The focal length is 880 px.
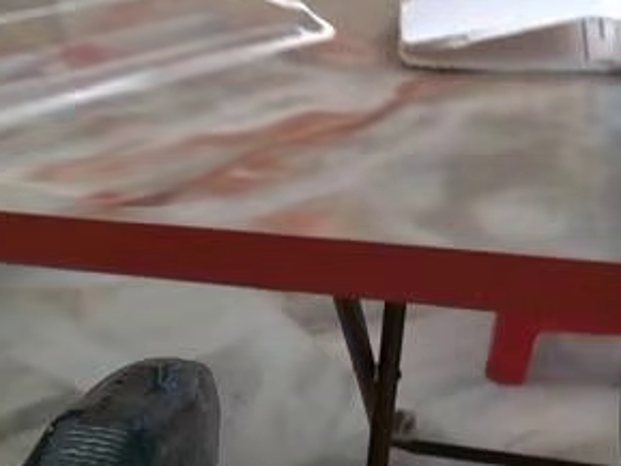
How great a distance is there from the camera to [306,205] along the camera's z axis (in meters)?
0.248

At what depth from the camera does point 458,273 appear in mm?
222

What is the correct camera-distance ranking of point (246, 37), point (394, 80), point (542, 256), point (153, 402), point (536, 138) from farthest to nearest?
point (246, 37) > point (394, 80) > point (536, 138) > point (542, 256) > point (153, 402)

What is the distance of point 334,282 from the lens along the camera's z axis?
235mm

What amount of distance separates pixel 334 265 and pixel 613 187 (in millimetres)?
84

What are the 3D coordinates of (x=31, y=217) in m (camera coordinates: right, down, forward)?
(-0.081, -0.004, 0.256)

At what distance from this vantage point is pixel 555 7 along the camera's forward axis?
33.2 centimetres

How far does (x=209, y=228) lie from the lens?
240mm

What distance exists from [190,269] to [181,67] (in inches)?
5.58

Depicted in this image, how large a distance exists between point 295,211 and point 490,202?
0.179ft

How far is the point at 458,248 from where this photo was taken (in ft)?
0.724

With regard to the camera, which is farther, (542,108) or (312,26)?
(312,26)

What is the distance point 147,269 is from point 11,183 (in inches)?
2.22

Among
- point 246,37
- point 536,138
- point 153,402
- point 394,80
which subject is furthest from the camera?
point 246,37

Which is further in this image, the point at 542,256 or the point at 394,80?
the point at 394,80

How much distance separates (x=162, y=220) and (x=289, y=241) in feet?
0.124

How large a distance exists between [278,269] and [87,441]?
0.168m

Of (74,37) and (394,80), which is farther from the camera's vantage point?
(74,37)

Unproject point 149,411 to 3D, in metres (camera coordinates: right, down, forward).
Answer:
(-0.015, 0.016, 0.078)

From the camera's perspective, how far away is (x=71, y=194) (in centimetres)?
26.5

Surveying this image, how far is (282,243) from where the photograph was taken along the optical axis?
0.770 feet

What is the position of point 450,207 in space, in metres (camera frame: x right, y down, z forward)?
(0.039, -0.007, 0.242)

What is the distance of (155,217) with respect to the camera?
24.7 centimetres
